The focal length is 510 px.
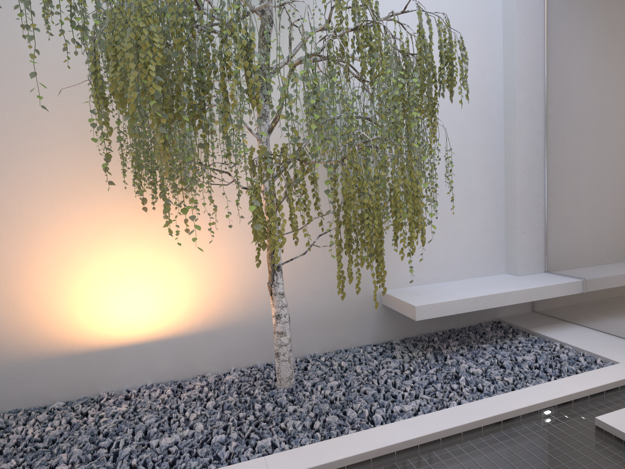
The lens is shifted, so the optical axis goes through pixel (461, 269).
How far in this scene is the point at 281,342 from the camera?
3.14 m

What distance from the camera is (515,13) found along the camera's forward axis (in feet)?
13.4

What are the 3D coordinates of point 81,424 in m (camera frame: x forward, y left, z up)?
(2.78, 2.02, -0.84)

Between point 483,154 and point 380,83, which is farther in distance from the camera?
point 483,154

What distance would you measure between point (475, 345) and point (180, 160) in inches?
93.8

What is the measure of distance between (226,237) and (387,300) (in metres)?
1.21

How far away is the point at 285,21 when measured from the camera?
3473mm

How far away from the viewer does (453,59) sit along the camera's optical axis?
284 centimetres

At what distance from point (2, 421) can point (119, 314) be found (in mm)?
786

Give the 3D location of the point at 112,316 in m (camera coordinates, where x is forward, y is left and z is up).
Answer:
(3.21, 2.15, -0.29)

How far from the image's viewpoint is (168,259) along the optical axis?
10.9 feet

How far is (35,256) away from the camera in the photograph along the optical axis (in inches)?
118

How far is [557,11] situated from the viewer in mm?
4066

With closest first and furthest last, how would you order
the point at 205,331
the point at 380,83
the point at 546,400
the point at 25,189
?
the point at 380,83, the point at 546,400, the point at 25,189, the point at 205,331

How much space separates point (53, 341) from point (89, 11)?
1947mm

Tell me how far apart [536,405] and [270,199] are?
1688 millimetres

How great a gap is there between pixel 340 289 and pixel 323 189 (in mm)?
1502

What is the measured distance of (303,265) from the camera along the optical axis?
3.72 meters

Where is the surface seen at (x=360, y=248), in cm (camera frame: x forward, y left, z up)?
(239, 45, 10)

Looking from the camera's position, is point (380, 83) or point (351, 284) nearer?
point (380, 83)

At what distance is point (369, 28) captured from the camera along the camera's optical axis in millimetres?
2454

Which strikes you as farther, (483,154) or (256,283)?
(483,154)

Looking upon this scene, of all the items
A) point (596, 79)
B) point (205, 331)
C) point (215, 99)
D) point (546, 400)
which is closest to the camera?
point (215, 99)
